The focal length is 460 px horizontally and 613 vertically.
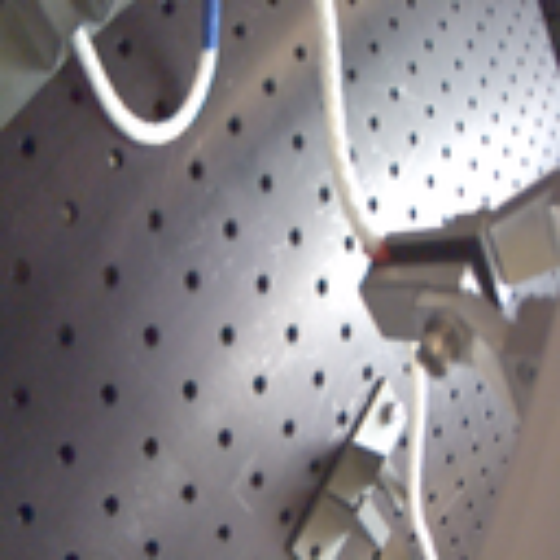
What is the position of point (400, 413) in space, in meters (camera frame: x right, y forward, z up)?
(0.067, 0.258, -0.057)

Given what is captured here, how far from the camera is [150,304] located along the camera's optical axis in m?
0.180

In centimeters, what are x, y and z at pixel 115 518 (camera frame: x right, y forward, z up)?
(-6.9, 17.1, -7.3)

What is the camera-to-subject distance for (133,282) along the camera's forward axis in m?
0.176

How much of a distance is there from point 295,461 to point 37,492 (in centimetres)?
12.3

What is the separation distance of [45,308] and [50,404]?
2.8 centimetres

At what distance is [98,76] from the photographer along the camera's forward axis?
157mm

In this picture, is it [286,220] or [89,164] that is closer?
[89,164]

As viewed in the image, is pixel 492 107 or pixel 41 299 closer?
pixel 41 299

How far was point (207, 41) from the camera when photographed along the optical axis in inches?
6.90

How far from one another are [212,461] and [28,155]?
126 mm

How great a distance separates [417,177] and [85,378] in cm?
20.7

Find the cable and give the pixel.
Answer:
[339,155]

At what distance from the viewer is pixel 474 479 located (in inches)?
12.80

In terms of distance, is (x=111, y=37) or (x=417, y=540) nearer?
(x=111, y=37)

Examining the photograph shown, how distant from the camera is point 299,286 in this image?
223 millimetres

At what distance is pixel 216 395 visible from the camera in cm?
19.8

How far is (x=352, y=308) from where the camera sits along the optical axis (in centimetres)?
24.3
